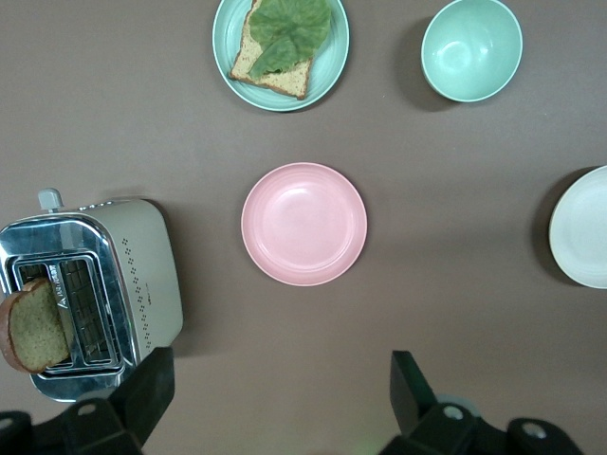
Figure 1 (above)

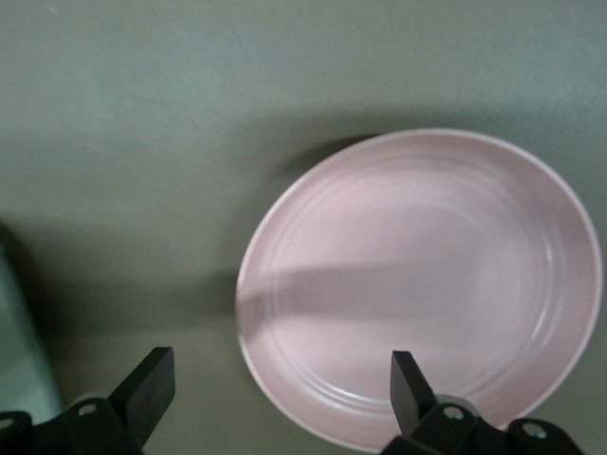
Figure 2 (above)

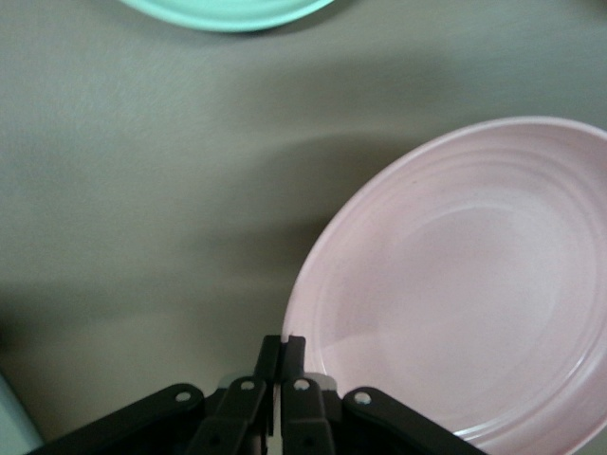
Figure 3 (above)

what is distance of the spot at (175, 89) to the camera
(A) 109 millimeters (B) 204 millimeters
B
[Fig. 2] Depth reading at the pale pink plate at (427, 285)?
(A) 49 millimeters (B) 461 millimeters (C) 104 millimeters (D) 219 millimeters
D
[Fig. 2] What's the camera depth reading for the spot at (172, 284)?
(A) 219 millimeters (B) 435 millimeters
A
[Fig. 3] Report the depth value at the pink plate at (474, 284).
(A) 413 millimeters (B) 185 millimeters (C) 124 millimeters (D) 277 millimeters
B
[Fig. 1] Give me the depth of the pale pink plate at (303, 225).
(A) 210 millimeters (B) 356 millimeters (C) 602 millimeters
C
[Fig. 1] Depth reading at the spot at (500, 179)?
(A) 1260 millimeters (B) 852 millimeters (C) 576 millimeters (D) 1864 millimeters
C
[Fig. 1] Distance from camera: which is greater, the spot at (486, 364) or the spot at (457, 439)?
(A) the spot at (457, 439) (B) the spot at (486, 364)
B
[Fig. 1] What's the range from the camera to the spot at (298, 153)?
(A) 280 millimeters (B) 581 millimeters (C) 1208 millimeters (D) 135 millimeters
B
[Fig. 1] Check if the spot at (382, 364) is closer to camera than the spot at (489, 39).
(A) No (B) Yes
A
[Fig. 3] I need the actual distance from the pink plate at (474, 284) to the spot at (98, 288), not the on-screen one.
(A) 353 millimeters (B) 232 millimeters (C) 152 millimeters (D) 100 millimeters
B
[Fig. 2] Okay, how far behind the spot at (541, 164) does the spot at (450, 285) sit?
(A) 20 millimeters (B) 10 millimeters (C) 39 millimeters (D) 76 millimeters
C
